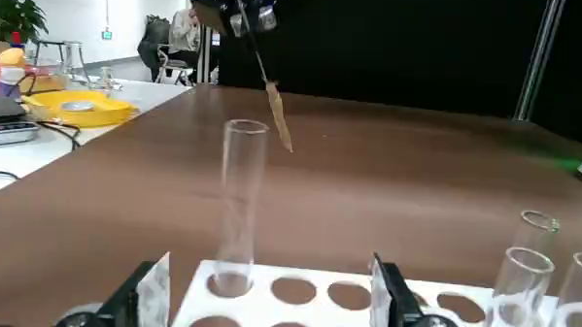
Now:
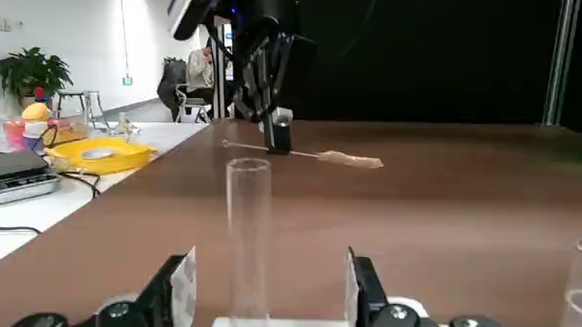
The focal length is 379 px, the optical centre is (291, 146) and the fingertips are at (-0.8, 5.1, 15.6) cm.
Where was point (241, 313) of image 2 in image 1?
[226, 259]
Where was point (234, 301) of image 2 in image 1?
[220, 248]
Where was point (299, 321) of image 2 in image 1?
[280, 268]
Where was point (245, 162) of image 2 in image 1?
[243, 123]
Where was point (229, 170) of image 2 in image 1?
[227, 130]
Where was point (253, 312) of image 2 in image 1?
[237, 259]
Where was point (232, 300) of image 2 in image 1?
[218, 247]
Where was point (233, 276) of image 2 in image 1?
[220, 228]
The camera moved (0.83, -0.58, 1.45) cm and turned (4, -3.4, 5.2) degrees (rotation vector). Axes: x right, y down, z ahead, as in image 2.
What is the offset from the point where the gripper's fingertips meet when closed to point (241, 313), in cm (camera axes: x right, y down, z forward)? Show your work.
Match in image 1: (226, 259)
Lens distortion: small, but the shift is too small to rely on once the turn is undone
Estimated depth ~ 17.1 cm
Right of the camera ~ -2.3 cm
Down from the camera ~ 7.7 cm
From the fingertips = (right, down, depth) - fingertips = (-2.3, 7.7, 17.1) - (-0.8, 5.1, 15.6) = (-1.5, 2.6, 1.5) cm
If I closed now, would that point be between the fingertips? no
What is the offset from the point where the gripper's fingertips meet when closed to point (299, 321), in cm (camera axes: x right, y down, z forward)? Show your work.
Match in image 1: (280, 268)
Lens distortion: small
Corrected for the turn = (280, 268) rotated by (-4, 3.4, -5.2) degrees = (315, 298)
Parallax in y = 298 - 321 = -23 px
Pixels from centre = 298 - 146 = 152 px
Depth = (focal length * move down - pixels from centre * move ahead) / parallax = (379 * (-0.58) - 152 * 1.45) / (-23) = (-219.82 - 220.4) / (-23) = -440.22 / (-23) = 19.1 cm
Right of the camera = (x - centre x) * depth / focal length = (299 - 291) * 19.1 / 379 = 0.4 cm
Down from the camera = (y - centre y) * depth / focal length = (321 - 146) * 19.1 / 379 = 8.8 cm
From the fingertips = (right, down, depth) - fingertips = (0.4, 8.8, 19.1) - (-0.8, 5.1, 15.6) = (1.2, 3.7, 3.5) cm
If I closed now, would that point be between the fingertips? no
